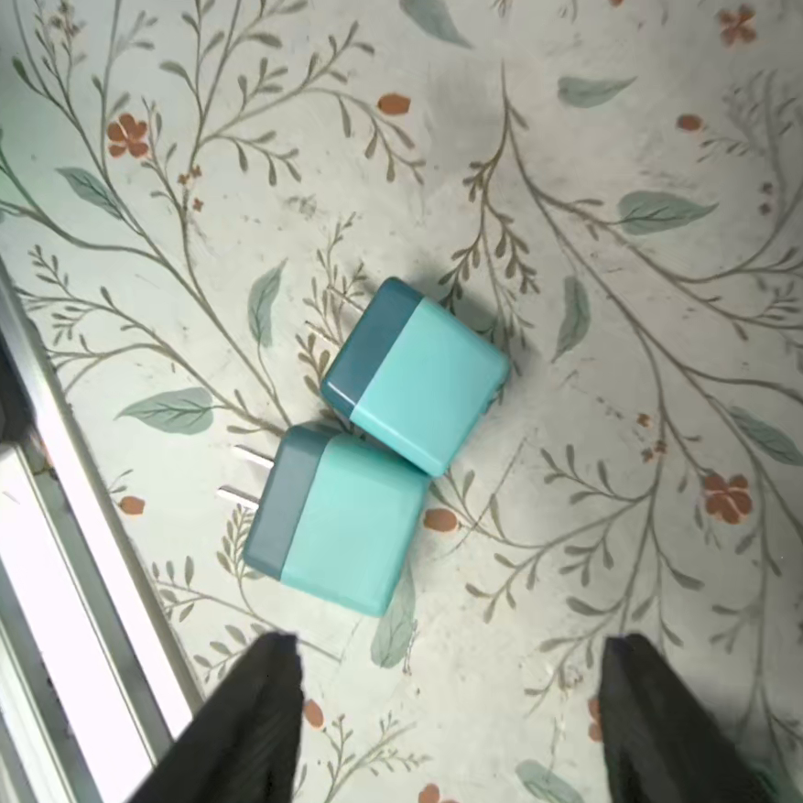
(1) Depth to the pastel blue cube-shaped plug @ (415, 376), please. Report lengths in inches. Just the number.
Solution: 7.1
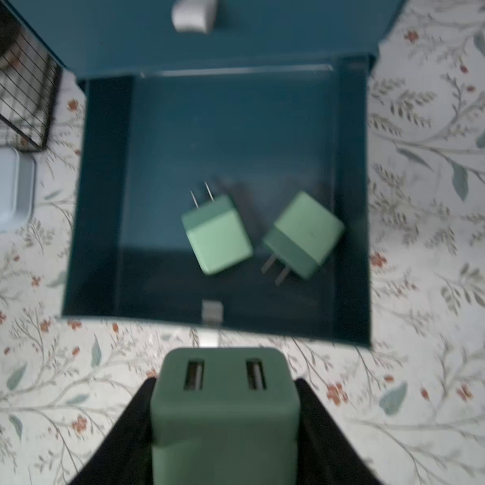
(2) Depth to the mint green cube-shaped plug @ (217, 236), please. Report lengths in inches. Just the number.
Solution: 7.6
